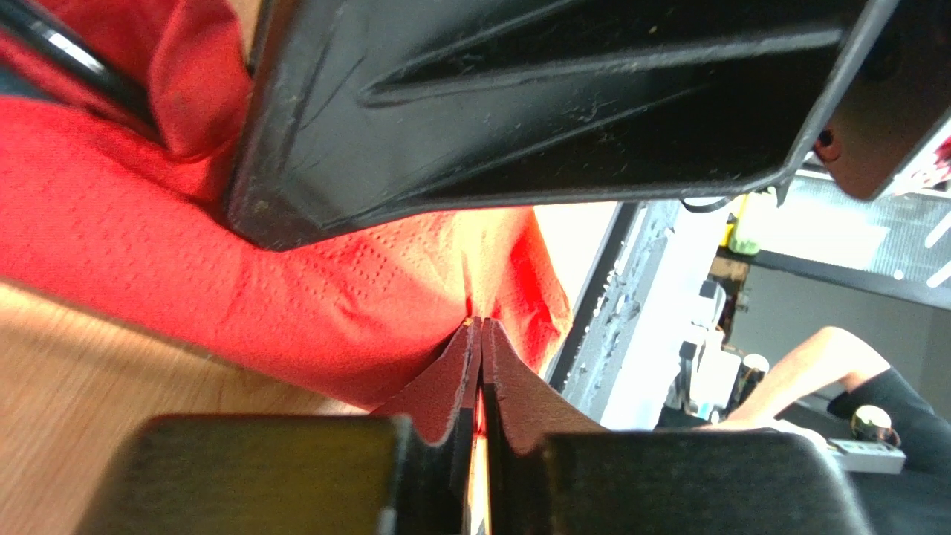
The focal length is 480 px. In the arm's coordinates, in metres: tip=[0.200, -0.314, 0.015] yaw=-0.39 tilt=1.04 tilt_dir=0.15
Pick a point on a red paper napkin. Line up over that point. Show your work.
Red paper napkin: at (279, 284)
Going straight down, the gripper lands at: (449, 322)
Gap right in the image ≈ -0.062 m
Gap up in the image ≈ 0.041 m
Image right, in the arm's axes = (cos(yaw), sin(yaw)) = (cos(-0.39), sin(-0.39)) = (0.925, -0.380)
Image up, in the arm's axes = (-sin(yaw), cos(yaw)) = (0.380, 0.925)
Move = gap right * image right + gap up * image up = -0.062 * (0.925, -0.380) + 0.041 * (0.380, 0.925) = (-0.042, 0.061) m
Target = tip + move = (0.200, -0.314) + (-0.042, 0.061) = (0.158, -0.253) m
Distance to move = sqrt((-0.042)^2 + 0.061^2) = 0.074 m
Lined up before the move (within 0.02 m)? 0.074 >= 0.02, so no
